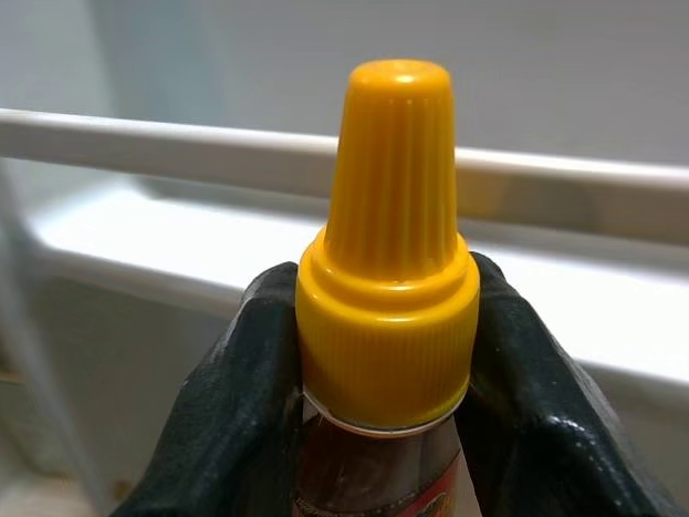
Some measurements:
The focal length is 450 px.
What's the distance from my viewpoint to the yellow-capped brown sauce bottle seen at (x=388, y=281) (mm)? 60
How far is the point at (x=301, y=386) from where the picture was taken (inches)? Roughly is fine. 3
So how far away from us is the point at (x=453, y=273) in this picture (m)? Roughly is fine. 0.06
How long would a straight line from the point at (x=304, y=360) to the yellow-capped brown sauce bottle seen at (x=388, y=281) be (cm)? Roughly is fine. 2
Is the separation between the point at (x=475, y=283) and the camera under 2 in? No
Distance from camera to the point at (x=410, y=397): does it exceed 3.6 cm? Yes
